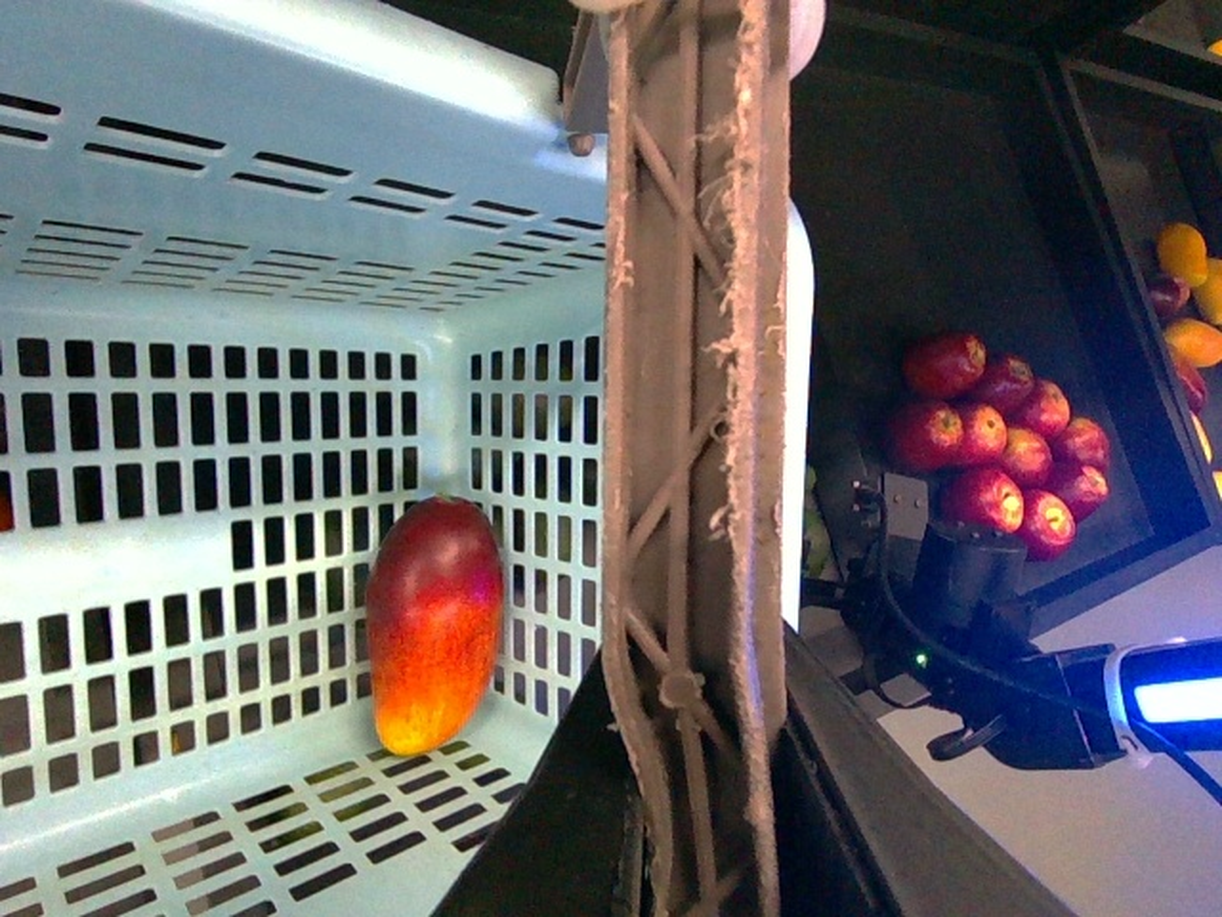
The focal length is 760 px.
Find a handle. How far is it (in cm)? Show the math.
Location: (697, 383)
Endpoints: (604, 458), (783, 458)
Size in pixels = 783 - 604 = 179 px
True size ~ 1.7 cm
Distance = focal length * true size / size in pixels = 760 * 1.7 / 179 = 7.2 cm
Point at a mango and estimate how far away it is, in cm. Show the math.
Location: (436, 612)
Endpoints: (434, 497), (434, 749)
Size in pixels = 749 - 497 = 252 px
True size ~ 11.4 cm
Distance = focal length * true size / size in pixels = 760 * 11.4 / 252 = 34.4 cm
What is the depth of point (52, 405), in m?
0.280
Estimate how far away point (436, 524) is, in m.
0.340
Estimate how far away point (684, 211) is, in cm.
7.1
